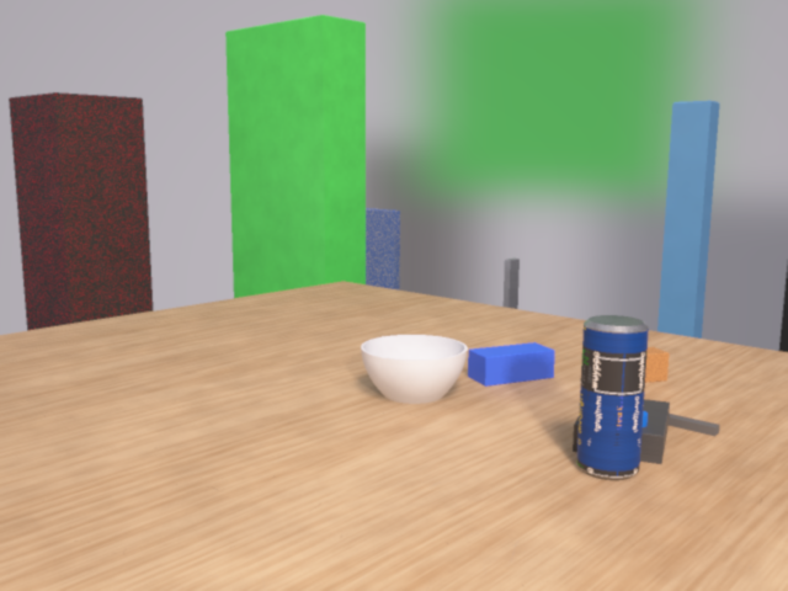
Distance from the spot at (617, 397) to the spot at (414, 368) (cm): 24.7 centimetres
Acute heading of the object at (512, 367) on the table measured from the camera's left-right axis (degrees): 23 deg
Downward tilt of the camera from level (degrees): 10 deg
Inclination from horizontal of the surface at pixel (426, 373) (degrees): 75 deg
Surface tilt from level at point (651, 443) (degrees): 90 deg
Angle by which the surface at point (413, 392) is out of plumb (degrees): 34 deg
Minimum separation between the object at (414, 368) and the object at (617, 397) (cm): 18.5 centimetres
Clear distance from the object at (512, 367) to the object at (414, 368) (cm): 3.4 centimetres
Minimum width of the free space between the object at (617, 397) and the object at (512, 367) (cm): 23.4 centimetres
